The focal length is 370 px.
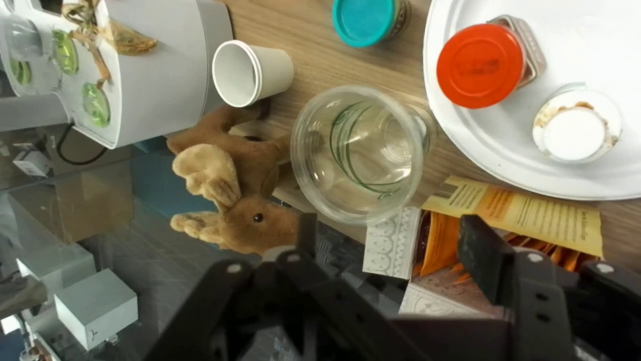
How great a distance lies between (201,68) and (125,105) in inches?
3.59

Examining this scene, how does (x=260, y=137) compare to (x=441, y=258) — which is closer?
(x=441, y=258)

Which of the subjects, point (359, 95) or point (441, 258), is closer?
point (359, 95)

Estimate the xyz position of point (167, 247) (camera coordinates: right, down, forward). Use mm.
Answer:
(-1208, 505, 2868)

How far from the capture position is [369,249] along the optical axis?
295 mm

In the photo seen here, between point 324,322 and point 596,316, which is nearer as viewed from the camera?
point 324,322

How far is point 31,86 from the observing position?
43.0cm

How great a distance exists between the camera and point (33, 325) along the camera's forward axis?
3.49m

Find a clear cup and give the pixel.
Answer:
(345, 160)

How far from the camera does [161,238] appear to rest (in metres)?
2.88

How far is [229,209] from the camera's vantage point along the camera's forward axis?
10.82 inches

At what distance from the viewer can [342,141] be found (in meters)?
0.28

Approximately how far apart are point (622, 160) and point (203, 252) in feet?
8.55

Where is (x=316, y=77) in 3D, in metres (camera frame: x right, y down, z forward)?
(-0.006, -0.108, 0.379)

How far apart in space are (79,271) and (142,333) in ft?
2.97

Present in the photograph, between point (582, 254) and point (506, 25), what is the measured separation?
147 millimetres

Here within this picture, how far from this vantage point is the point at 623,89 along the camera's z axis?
247mm

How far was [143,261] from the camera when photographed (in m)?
3.19
